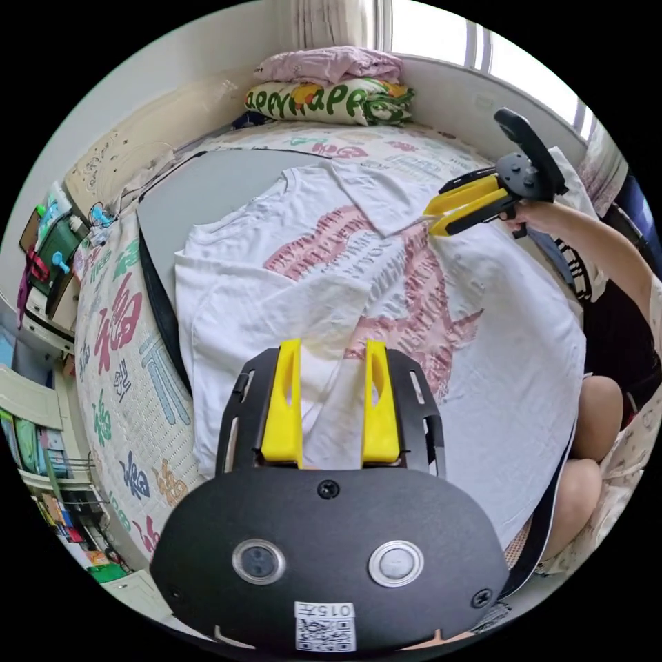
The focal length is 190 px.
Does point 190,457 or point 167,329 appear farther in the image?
point 167,329

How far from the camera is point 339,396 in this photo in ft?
0.753

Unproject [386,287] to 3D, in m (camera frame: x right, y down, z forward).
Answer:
(0.079, -0.077, 0.280)

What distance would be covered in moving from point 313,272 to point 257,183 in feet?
1.286

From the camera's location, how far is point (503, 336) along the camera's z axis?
25.9 centimetres

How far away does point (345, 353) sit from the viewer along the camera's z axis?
247 mm

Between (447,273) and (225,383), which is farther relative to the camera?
(447,273)

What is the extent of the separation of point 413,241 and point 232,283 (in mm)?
327

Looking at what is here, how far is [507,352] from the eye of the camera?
0.823 feet

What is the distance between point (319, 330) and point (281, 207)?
0.995ft

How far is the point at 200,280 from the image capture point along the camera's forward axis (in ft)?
0.949

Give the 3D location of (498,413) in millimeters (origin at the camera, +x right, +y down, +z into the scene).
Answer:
(253, 114, 219)

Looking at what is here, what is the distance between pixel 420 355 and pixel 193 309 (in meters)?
0.359

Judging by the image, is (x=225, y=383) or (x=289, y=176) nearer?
(x=225, y=383)

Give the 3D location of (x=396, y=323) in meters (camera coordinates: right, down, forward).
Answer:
(0.088, -0.022, 0.262)

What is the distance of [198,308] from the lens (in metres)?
0.270

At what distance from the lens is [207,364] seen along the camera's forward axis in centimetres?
24.0

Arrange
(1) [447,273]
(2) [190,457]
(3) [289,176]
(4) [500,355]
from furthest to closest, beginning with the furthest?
(3) [289,176] > (1) [447,273] > (4) [500,355] > (2) [190,457]

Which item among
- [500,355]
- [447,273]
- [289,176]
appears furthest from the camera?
[289,176]

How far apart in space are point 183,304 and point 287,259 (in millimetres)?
201

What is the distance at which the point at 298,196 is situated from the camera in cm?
36.6

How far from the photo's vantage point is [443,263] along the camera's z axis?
302 millimetres

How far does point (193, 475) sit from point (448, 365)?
0.402 m
